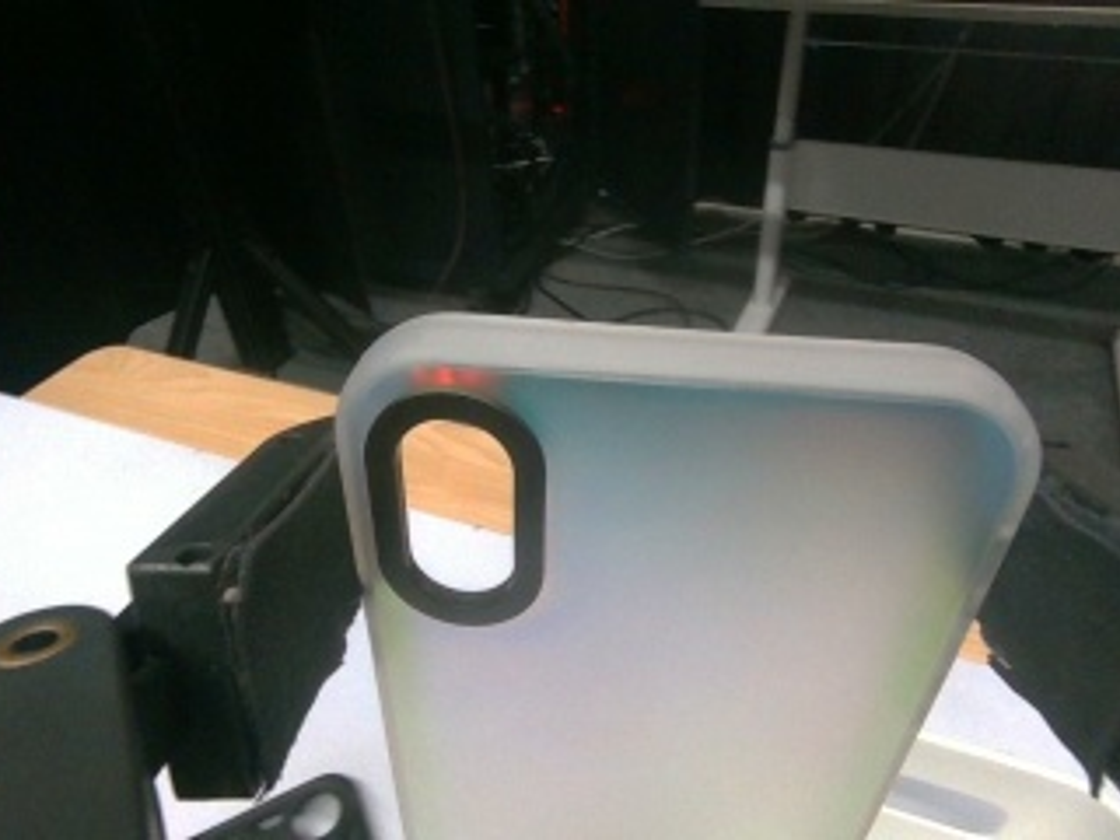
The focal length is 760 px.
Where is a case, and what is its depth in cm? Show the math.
Position in the image: (680, 593)
Endpoints: (358, 577), (992, 577)
Size in pixels = 992 - 358 = 634 px
True size ≈ 6.7 cm
Depth = focal length × true size / size in pixels = 760 × 6.7 / 634 = 8.0 cm
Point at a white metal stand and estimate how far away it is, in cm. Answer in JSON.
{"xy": [995, 173], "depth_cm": 139.9}
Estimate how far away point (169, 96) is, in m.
1.259
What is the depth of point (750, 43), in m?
1.691
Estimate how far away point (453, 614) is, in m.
0.084
